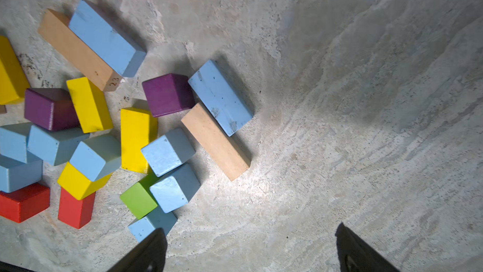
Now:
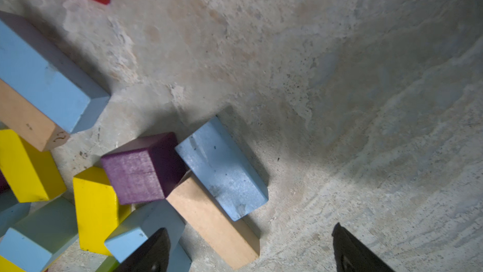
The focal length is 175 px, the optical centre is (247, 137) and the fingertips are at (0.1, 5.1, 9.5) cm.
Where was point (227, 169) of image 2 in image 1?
[222, 94]
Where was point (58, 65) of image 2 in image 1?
[117, 30]
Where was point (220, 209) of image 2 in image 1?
[219, 127]
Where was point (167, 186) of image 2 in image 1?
[183, 109]
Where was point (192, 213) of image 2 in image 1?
[200, 131]
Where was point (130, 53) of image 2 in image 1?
[160, 22]
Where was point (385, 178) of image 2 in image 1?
[340, 101]
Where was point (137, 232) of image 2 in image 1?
[163, 138]
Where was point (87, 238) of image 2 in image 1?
[128, 157]
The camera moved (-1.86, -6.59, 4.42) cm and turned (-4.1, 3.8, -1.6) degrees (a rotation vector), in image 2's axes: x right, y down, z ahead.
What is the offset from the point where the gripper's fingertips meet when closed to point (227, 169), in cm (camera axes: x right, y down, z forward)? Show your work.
Same point in image 1: (222, 94)
Lens distortion: small
With the camera's turn undone = (222, 94) rotated by (4.1, -3.8, 1.6) degrees = (211, 79)
Shift in y = 79 - 169 = -90 px
Pixels from centre = 79 - 137 = -58 px
Depth = (focal length × move down - pixels from centre × move ahead) / shift = (175 × (-6.59) - (-58) × 4.42) / (-90) = (-1153.25 - (-256.36)) / (-90) = -896.89 / (-90) = 10.0 cm
Right of the camera = (x - centre x) × depth / focal length = (227 - 247) × 10.0 / 175 = -1.1 cm
Down from the camera = (y - centre y) × depth / focal length = (169 - 137) × 10.0 / 175 = 1.8 cm
Offset = (right, down, depth) - fingertips = (-1.1, 1.8, 10.0) - (0.1, 5.1, 9.5) = (-1.2, -3.3, 0.5) cm
Would closing now pinch that exact spot? no
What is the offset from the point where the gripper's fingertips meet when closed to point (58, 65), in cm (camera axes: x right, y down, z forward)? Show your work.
Same point in image 1: (117, 30)
Lens distortion: small, but non-square pixels can throw off triangulation
Depth ≈ 9.6 cm
Right of the camera ≈ -10.4 cm
Down from the camera ≈ -3.7 cm
Offset = (right, down, depth) - fingertips = (-10.4, -3.7, 9.6) - (0.1, 5.1, 9.5) = (-10.5, -8.8, 0.1) cm
Would closing now pinch that exact spot? no
